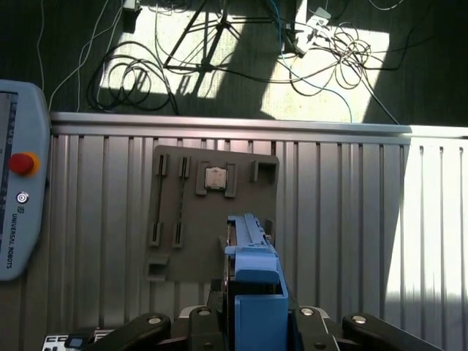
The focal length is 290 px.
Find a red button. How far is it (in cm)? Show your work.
Position in the image: (20, 162)
Endpoints: (21, 153), (21, 174)
Size in pixels = 174 - 153 = 21 px
Real size ≈ 3.0 cm
Distance = focal length · real size / size in pixels = 290 · 3.0 / 21 = 41.4 cm
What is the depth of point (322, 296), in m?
0.500
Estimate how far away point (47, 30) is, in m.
1.294
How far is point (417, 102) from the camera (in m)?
1.447
